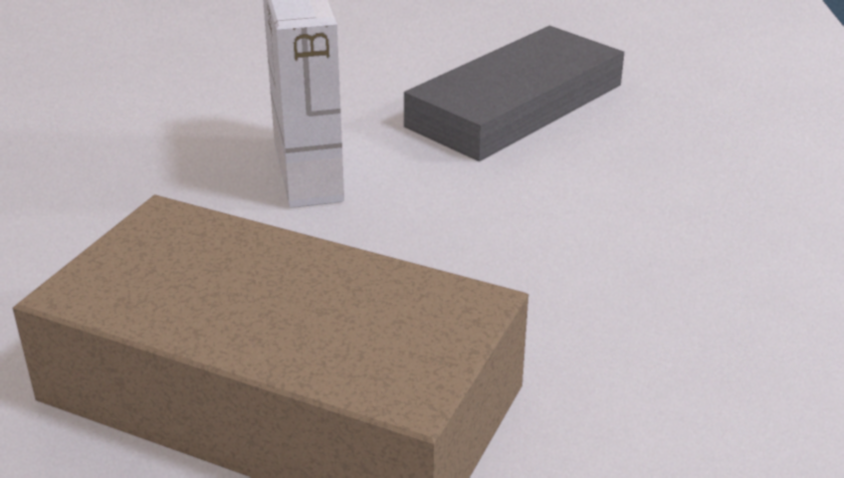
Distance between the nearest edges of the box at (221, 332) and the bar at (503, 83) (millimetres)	95
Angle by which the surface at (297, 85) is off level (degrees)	90
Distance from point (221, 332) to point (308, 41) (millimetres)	98
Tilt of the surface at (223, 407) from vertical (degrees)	0
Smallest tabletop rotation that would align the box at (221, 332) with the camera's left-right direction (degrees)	24
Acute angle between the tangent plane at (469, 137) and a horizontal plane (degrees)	90
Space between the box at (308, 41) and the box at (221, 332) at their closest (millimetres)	45
